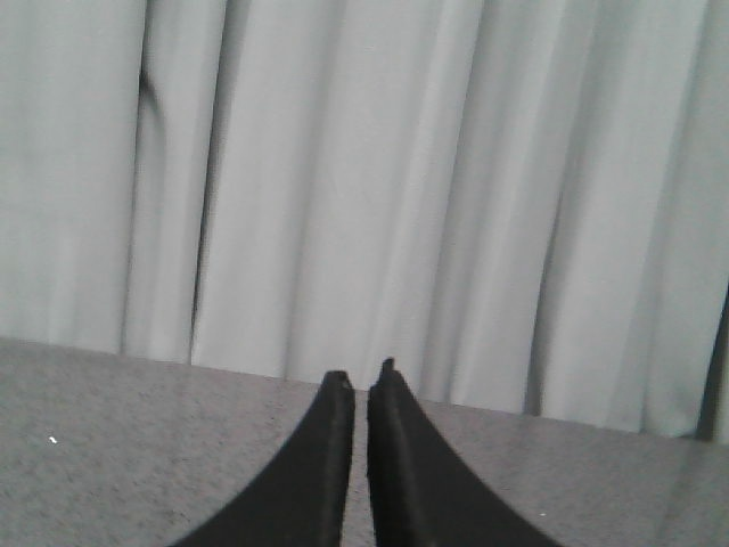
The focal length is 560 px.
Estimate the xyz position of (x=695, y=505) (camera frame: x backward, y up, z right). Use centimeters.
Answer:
(-55.7, -25.0, 32.5)

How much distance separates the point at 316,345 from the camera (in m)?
0.68

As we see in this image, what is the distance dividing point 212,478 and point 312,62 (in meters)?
0.41

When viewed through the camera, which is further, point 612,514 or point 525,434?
point 525,434

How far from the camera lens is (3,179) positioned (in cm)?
59.2

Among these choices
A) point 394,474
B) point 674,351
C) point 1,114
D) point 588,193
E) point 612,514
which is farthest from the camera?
point 674,351

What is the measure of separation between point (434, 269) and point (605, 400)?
276mm

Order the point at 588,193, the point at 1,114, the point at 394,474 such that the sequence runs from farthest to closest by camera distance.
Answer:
the point at 588,193 > the point at 1,114 > the point at 394,474

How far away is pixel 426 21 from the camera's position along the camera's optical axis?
0.60m

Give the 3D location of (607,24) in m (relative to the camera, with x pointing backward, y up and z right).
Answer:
(-0.646, 0.258, 0.276)

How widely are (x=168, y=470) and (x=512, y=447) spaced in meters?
0.35

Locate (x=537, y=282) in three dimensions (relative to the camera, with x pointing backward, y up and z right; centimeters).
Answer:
(-68.3, -3.8, 20.8)

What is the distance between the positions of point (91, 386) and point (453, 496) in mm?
557

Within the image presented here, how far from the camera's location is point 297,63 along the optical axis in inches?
23.41

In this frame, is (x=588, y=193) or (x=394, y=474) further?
(x=588, y=193)

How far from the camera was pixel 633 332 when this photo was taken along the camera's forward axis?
2.245 feet

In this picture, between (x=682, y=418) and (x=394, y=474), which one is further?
(x=682, y=418)

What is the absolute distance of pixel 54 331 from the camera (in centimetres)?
62.0

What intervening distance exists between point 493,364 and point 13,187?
57.0 cm

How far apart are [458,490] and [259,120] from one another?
22.39 inches

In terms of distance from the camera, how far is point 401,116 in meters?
0.62

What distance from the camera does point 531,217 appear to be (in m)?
0.66

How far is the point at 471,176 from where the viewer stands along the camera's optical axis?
662 mm
